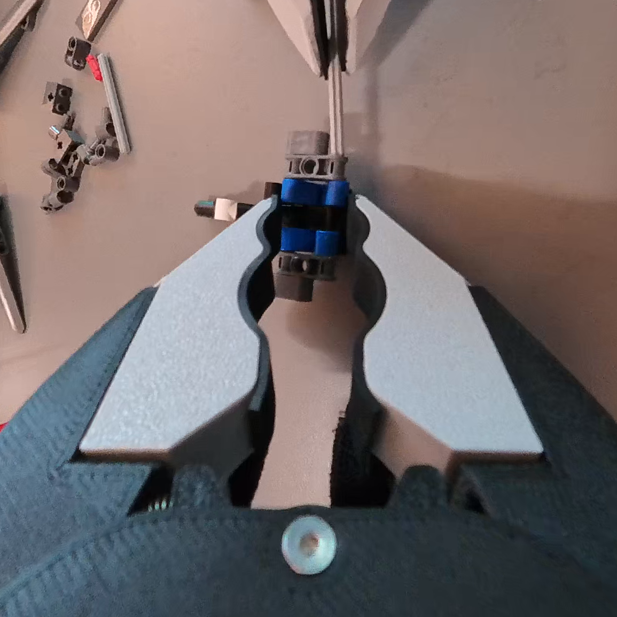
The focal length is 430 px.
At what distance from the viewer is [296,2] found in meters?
0.109

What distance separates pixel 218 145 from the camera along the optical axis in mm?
180

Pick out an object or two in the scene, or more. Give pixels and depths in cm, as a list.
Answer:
- thin grey axle (336, 116): 13.5 cm

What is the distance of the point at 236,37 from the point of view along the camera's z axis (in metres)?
0.171

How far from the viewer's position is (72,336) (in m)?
0.236

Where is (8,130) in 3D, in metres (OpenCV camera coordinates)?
(-0.183, -0.111, 0.252)

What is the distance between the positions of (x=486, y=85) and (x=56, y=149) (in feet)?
0.698

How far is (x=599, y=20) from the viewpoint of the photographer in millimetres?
112

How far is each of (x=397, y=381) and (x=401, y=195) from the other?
3.52 inches

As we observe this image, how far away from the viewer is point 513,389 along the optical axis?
74mm

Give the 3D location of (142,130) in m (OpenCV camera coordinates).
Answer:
(-0.081, -0.089, 0.201)

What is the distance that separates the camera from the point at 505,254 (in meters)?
0.133

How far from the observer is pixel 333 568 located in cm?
5.2

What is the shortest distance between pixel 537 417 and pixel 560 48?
0.114m
